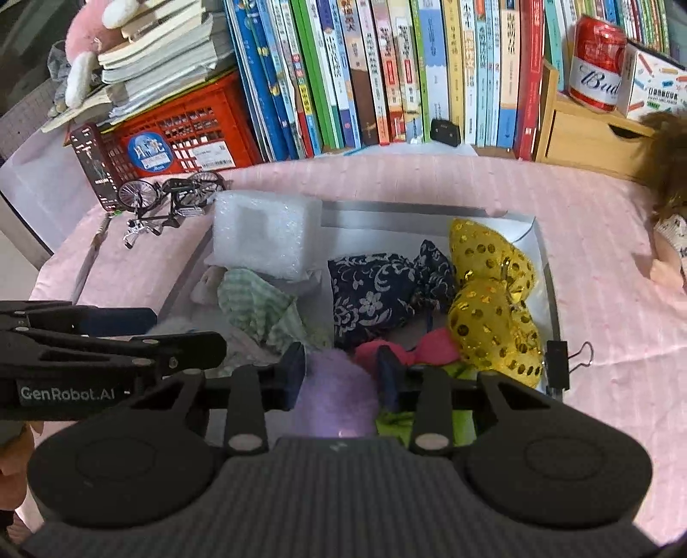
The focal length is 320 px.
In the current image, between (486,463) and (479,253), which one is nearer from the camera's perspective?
(486,463)

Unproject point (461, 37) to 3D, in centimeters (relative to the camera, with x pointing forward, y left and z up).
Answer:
(27.4, -14.0, 27.2)

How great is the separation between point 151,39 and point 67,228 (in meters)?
0.383

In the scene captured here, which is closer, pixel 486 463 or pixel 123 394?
pixel 486 463

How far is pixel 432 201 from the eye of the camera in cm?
31.4

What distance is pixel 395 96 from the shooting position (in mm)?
352

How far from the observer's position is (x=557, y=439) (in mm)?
49

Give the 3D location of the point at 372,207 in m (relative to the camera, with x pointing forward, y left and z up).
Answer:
(0.280, -0.029, 0.060)

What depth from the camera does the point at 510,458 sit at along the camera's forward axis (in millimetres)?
47

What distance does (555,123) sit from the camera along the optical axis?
0.931 ft

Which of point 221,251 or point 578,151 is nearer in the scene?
point 221,251

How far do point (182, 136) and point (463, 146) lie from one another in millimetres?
385

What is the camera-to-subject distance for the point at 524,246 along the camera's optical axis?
0.240 metres

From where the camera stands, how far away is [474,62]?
0.292 meters

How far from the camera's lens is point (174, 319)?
245 millimetres

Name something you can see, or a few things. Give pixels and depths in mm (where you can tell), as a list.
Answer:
- wooden drawer (584, 137): 278 mm
- red can (597, 65)
- navy floral pouch (378, 296): 213 mm
- purple plush (337, 395): 130 mm
- green checked cloth (258, 307): 193 mm
- shallow white box (533, 228): 233 mm

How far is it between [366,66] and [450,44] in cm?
10.5

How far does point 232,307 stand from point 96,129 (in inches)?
15.87
